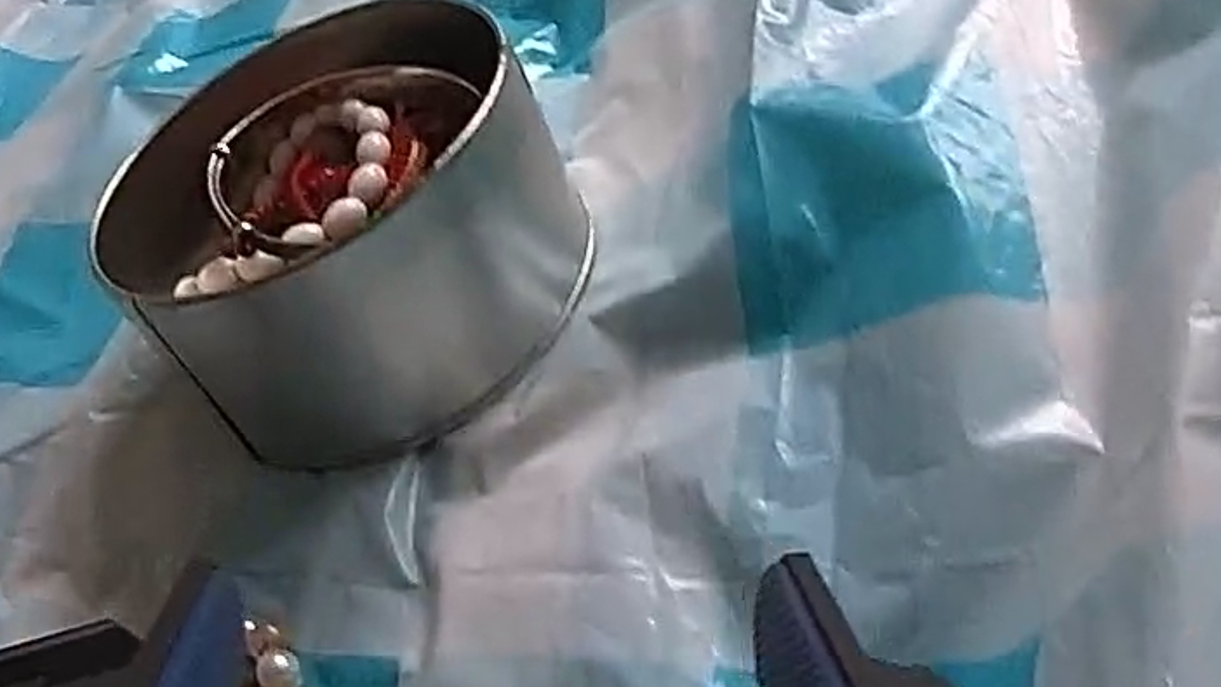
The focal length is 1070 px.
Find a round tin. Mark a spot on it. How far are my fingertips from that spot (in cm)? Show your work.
Where the fingertips would meet: at (509, 615), depth: about 12.9 cm
Round tin: at (392, 334), depth: about 19.4 cm
Ahead = object depth - fingertip depth = 19.4 - 12.9 = 6.5 cm
Right of the fingertips: about -2.1 cm
Down from the fingertips: about -3.4 cm
Straight-line distance = sqrt(ahead^2 + right^2 + down^2) = sqrt(6.5^2 + (-2.1)^2 + (-3.4)^2) = 7.6 cm
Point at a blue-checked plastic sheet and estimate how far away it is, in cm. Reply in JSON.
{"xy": [1213, 122], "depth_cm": 14.3}
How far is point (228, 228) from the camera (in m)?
0.24
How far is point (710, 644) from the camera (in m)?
0.15
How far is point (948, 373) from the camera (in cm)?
15.6
